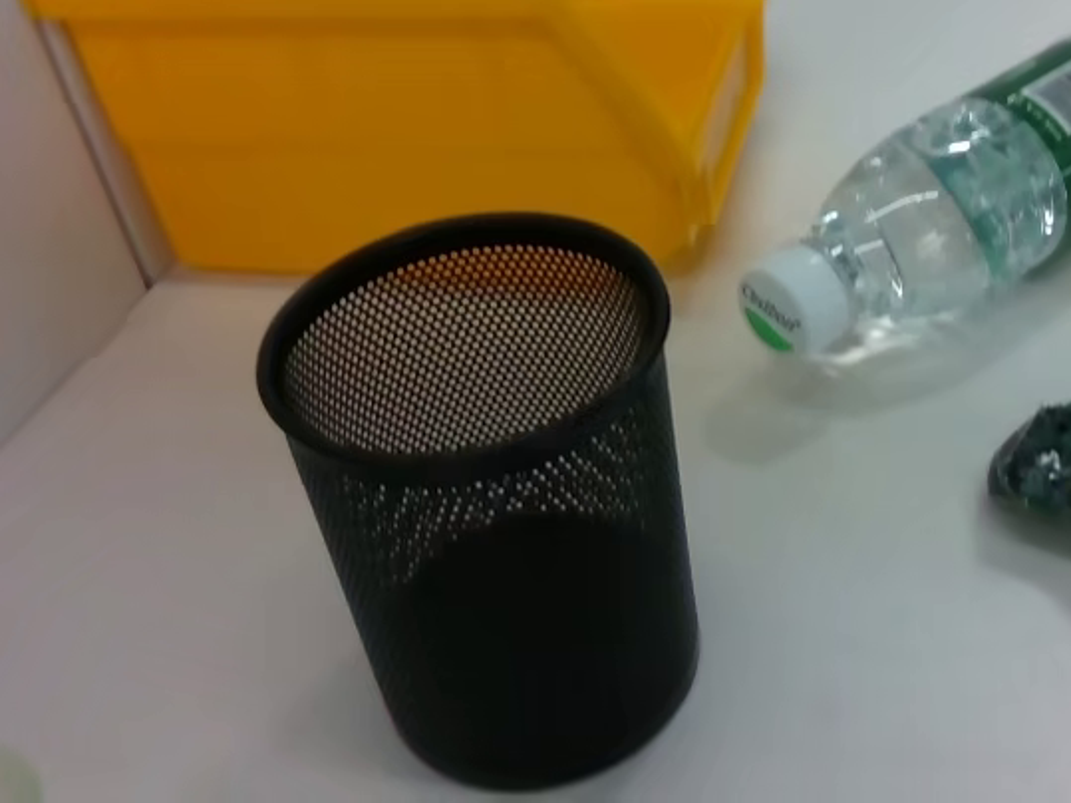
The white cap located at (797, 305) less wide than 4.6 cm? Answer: Yes
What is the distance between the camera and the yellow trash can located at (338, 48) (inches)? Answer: Roughly 14.6 in
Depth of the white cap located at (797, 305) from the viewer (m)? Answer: Roughly 0.337 m
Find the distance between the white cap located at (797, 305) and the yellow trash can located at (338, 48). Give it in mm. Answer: Roughly 160 mm
